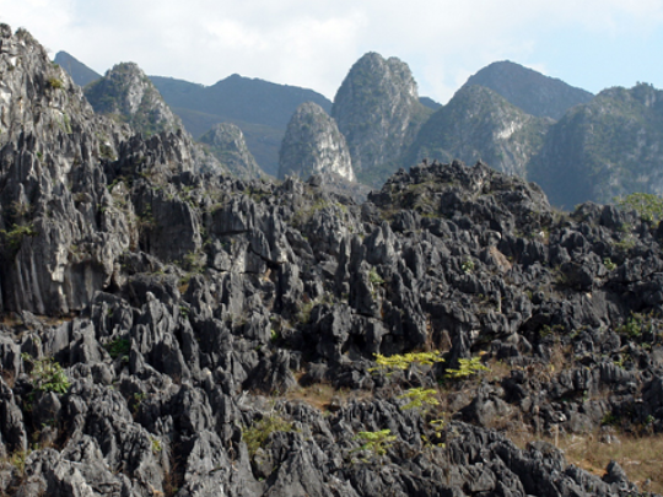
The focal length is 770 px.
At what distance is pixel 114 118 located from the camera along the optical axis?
206 ft

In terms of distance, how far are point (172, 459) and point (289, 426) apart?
3.69 m

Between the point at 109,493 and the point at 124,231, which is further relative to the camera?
the point at 124,231

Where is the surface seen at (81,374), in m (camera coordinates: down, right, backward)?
(3.16, -6.25, -18.58)

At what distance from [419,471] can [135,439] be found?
560 cm

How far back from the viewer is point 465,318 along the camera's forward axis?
29.3m

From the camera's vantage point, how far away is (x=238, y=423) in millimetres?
16772

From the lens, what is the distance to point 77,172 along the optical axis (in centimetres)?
3246

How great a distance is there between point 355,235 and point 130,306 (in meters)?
12.4

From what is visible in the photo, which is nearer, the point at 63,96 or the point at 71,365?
the point at 71,365

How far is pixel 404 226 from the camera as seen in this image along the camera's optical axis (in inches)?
1515

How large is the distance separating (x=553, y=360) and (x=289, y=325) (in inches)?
374

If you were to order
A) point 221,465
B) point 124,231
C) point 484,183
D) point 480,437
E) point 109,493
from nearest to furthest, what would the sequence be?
point 109,493
point 221,465
point 480,437
point 124,231
point 484,183

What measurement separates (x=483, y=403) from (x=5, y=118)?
26.1 m

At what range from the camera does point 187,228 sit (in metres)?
31.8

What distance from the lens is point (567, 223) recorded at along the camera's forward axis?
140 ft

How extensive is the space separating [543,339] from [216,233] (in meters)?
13.7

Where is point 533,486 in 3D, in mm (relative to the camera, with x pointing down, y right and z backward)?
(4709, 3932, -15720)

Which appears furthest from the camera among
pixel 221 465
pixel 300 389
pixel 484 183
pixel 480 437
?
pixel 484 183

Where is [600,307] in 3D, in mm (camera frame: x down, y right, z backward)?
(2365, 10711, -32181)

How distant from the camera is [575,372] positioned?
25256mm

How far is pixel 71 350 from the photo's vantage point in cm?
2097

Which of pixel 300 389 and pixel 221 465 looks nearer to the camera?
pixel 221 465
